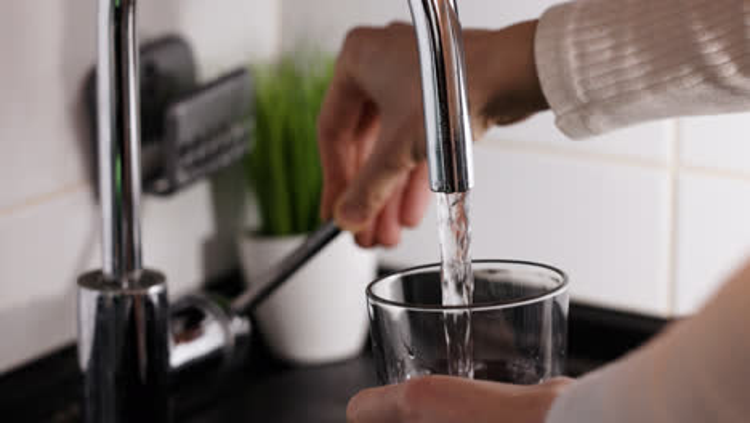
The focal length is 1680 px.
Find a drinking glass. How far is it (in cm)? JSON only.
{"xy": [494, 316], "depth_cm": 69.8}
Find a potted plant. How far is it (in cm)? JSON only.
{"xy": [294, 215], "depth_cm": 107.7}
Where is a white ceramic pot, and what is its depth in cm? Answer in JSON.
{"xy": [313, 298], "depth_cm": 105.6}
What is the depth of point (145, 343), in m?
0.814
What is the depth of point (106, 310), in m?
0.802
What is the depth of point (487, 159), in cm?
106.6
